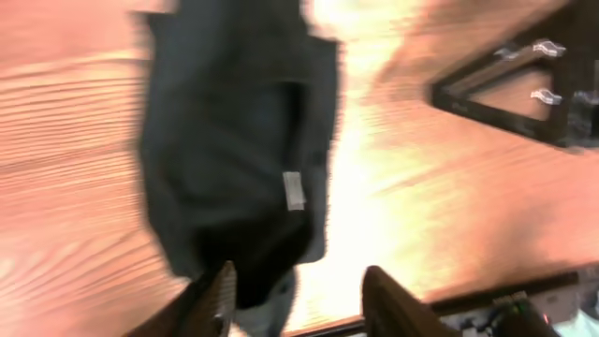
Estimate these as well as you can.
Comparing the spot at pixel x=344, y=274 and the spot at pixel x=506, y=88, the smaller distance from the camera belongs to the spot at pixel x=506, y=88.
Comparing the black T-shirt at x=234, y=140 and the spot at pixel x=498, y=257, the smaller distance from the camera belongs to the black T-shirt at x=234, y=140.
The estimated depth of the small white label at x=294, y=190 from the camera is 28.7 centimeters.
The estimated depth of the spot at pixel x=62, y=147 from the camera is 26.3 centimeters.
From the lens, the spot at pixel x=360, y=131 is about 29.5 centimeters away.
